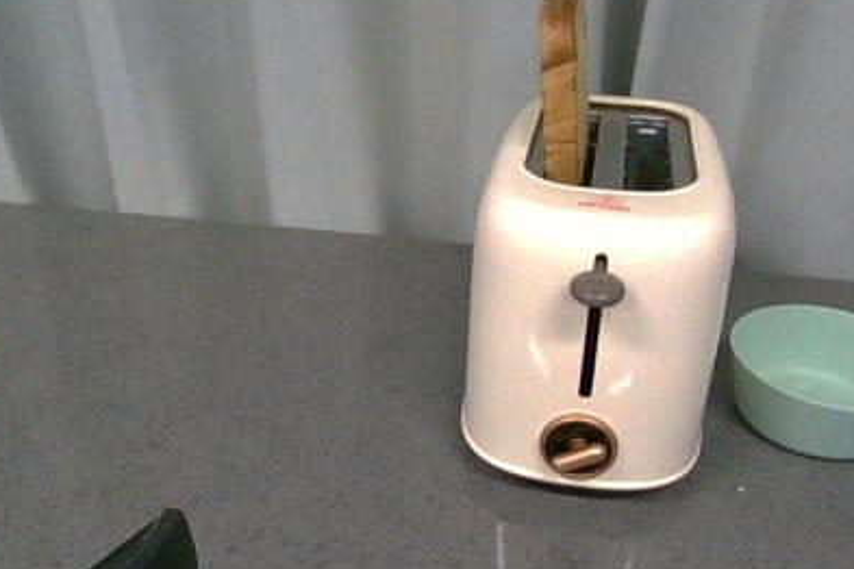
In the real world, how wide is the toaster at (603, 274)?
around 12.1cm
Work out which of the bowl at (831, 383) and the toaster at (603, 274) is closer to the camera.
the toaster
